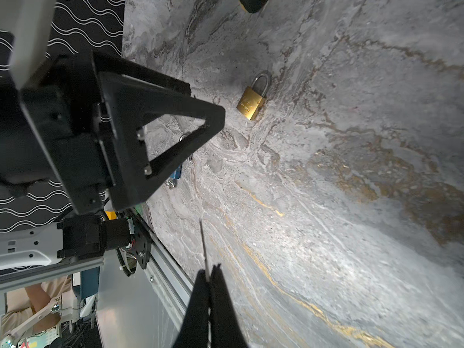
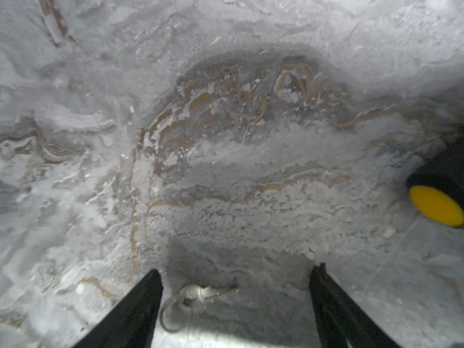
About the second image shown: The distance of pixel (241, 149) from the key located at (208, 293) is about 7.3 centimeters.
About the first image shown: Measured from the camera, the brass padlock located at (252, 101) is 19.9 centimeters away.
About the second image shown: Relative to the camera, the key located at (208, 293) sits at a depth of 10.4 centimeters.
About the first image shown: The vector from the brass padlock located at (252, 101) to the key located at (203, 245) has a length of 18.7 centimeters.
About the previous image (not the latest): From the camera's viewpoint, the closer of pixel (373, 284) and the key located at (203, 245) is pixel (373, 284).
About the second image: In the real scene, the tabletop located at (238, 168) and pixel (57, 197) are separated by 10.9 centimeters, point to point.
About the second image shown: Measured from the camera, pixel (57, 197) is 11.8 centimeters away.
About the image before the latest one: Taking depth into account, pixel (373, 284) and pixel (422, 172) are 7.4 centimeters apart.
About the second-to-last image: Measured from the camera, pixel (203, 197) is 27.2 centimeters away.
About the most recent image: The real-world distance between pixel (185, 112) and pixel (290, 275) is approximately 9.9 centimeters.
